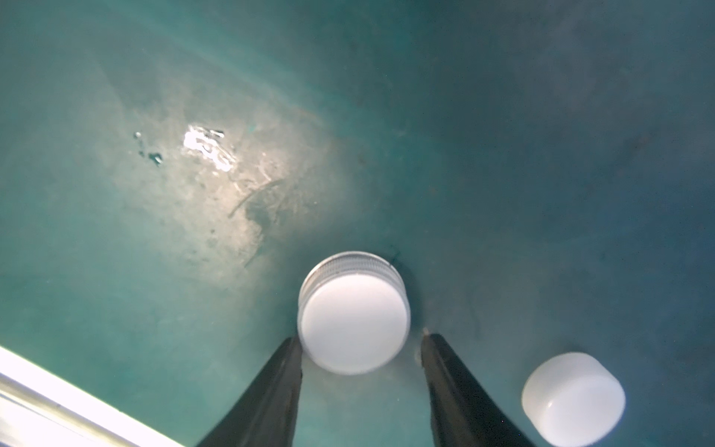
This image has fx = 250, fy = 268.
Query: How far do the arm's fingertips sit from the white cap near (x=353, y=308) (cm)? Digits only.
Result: 2.3
